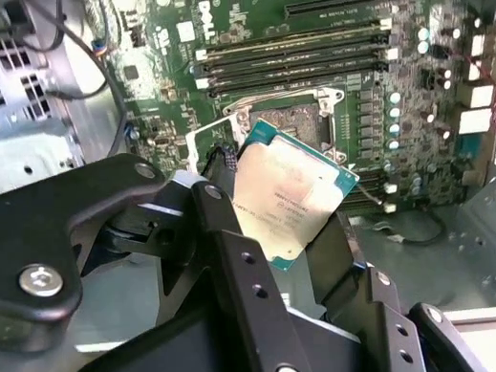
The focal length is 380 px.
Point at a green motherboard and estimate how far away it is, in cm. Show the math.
Position in the image: (346, 76)
Edge pixels: (127, 105), (453, 105)
Span in the image = 453 − 127 = 326 px
True span ≈ 27.8 cm
Depth = focal length × true span / span in the image = 380 × 27.8 / 326 = 32.4 cm
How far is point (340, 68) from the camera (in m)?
0.306
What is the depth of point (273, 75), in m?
0.310
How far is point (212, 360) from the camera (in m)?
0.069
